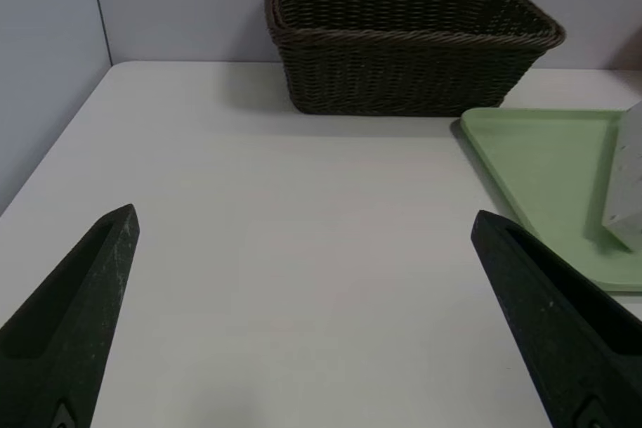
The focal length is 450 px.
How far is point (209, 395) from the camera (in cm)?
25.3
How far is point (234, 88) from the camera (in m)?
0.566
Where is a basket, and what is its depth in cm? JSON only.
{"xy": [400, 46], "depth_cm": 43.0}
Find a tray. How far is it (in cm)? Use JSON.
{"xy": [543, 148], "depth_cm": 45.5}
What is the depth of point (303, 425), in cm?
24.0
